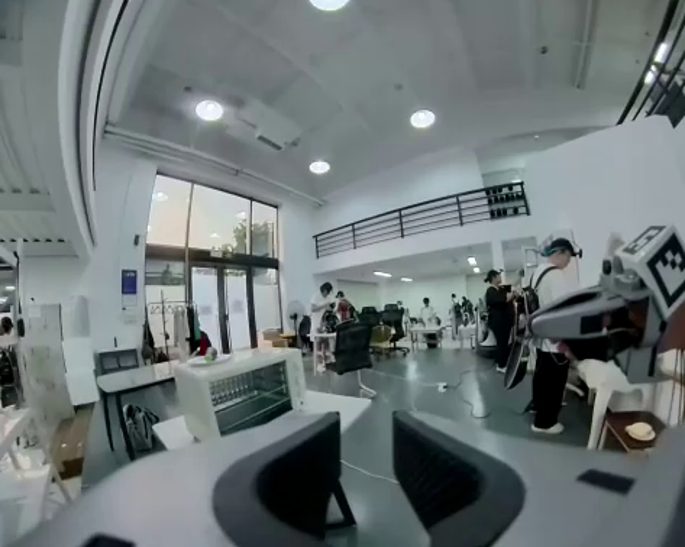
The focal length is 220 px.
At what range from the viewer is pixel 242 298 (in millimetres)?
5253

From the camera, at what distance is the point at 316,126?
4766 mm

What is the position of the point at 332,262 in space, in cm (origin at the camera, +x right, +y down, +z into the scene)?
(-29.8, -32.0, 640.7)

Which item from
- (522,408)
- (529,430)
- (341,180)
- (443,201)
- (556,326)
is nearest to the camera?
(556,326)

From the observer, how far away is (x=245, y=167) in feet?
16.339

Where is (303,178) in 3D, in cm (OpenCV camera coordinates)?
(-117.3, -281.2, 635.5)

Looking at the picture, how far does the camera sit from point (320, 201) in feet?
22.609

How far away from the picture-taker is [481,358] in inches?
131.14

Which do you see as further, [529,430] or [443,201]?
[443,201]

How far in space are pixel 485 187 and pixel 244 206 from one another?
6016 millimetres

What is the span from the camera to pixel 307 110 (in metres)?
4.367

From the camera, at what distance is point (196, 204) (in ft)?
15.080

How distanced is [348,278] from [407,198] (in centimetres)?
294.8

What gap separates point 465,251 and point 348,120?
4.025 metres

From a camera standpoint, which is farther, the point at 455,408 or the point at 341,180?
the point at 341,180

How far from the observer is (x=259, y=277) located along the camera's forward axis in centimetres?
572.4

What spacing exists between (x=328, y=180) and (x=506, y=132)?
15.878 feet

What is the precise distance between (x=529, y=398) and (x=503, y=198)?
4.289 meters

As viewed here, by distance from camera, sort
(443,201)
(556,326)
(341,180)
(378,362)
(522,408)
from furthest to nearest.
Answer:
1. (341,180)
2. (443,201)
3. (378,362)
4. (522,408)
5. (556,326)

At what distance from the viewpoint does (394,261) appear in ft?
18.130

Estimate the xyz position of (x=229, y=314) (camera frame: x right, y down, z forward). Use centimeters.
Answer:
(-269.6, 91.7, 489.8)

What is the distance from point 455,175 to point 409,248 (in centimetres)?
214.6
